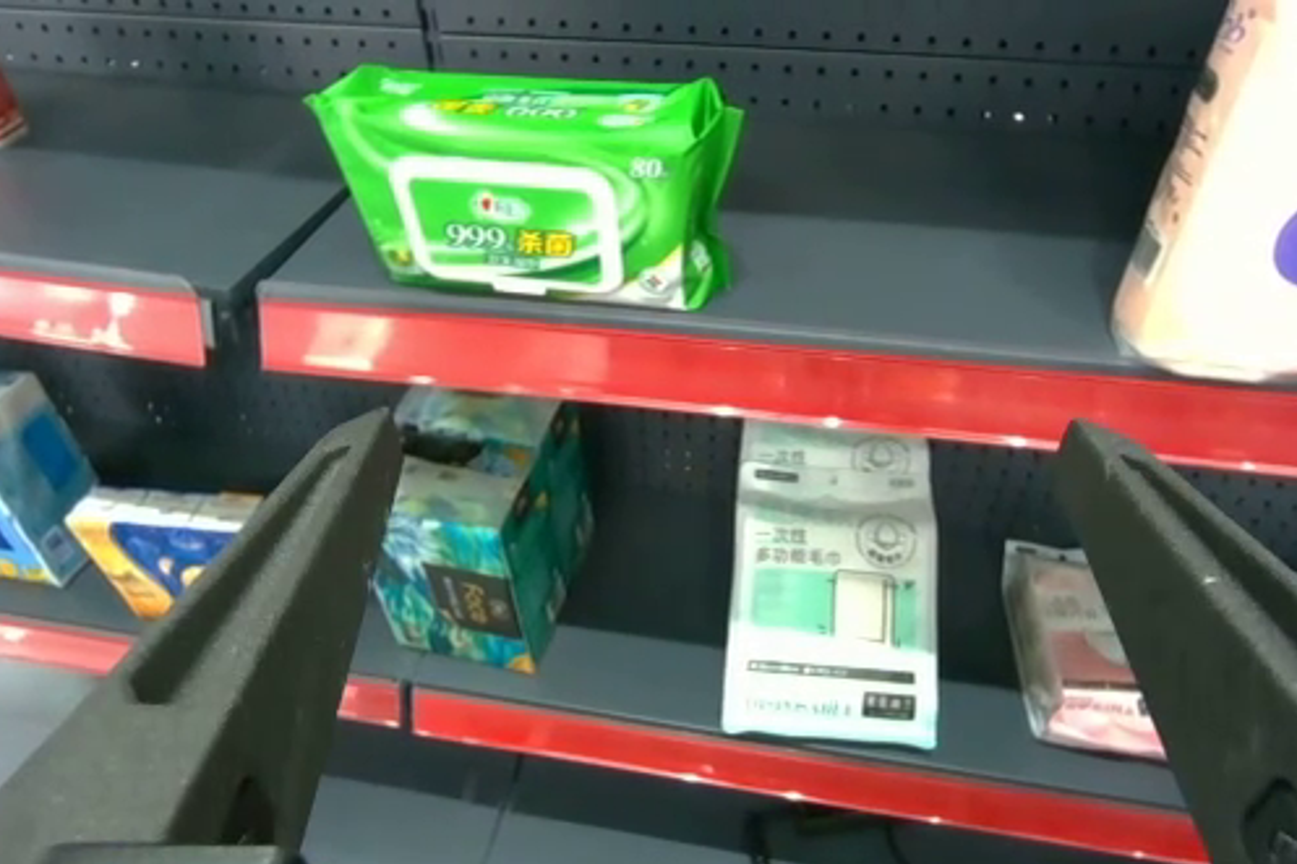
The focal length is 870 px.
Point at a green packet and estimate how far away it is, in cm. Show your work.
Position in the image: (533, 184)
Opposite edges: (347, 179), (718, 194)
Apparent span = √((718 − 347)² + (194 − 179)²) = 371 px
Actual span ≈ 17.7 cm
Depth = focal length × actual span ÷ apparent span = 870 × 17.7 ÷ 371 = 41.5 cm
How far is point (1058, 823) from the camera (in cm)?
66.1
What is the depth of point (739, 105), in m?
0.621
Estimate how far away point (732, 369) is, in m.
0.428
